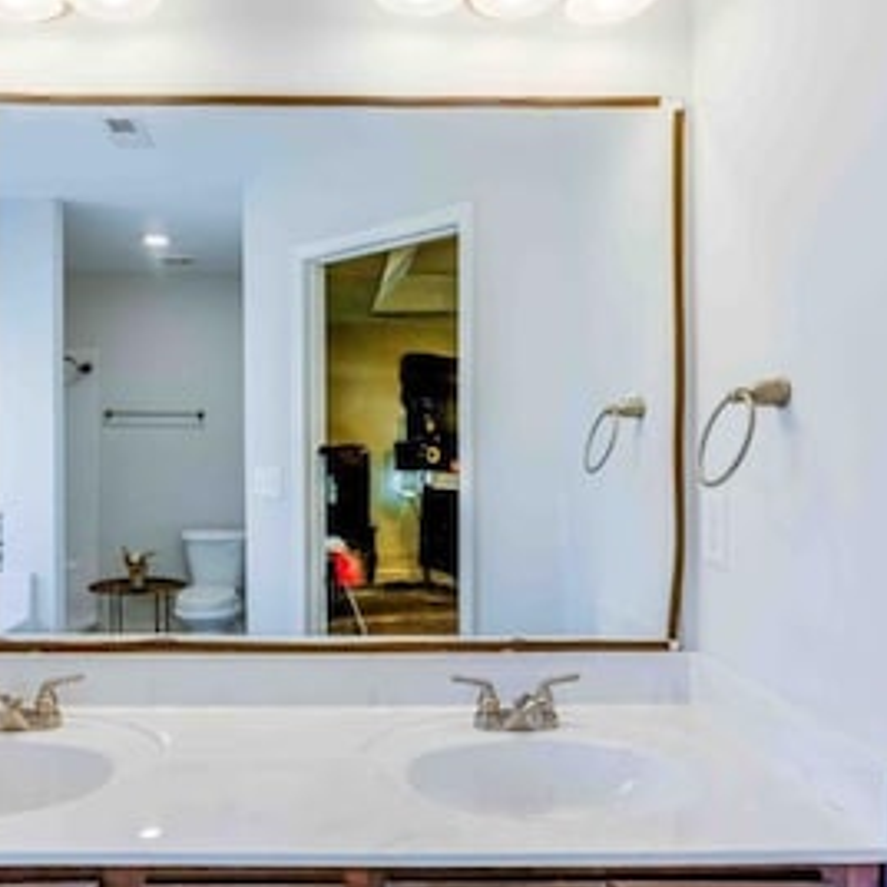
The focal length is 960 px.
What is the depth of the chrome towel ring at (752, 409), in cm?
158.5
